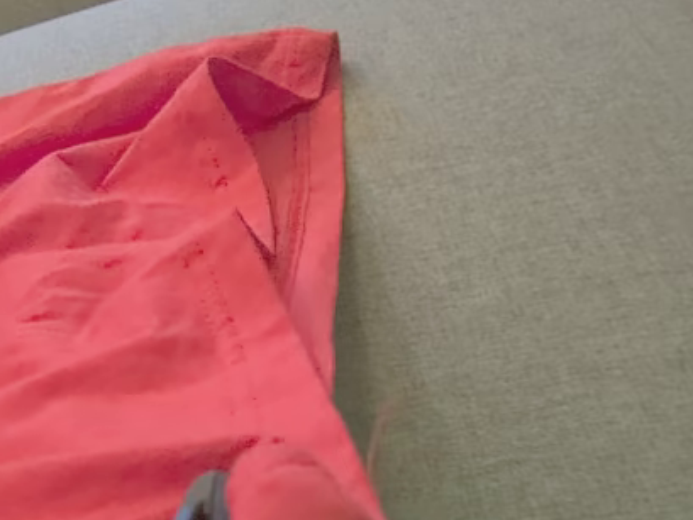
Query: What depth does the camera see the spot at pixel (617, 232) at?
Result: Estimated at 25.4 cm.
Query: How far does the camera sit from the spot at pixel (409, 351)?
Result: Roughly 23.3 cm.
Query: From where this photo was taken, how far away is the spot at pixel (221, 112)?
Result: The spot at pixel (221, 112) sits about 27.3 cm away.
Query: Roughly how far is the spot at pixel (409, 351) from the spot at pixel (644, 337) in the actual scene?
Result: I get 6.0 cm.
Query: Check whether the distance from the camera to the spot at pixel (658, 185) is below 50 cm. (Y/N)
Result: Y
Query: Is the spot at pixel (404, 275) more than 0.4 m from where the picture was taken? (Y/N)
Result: N
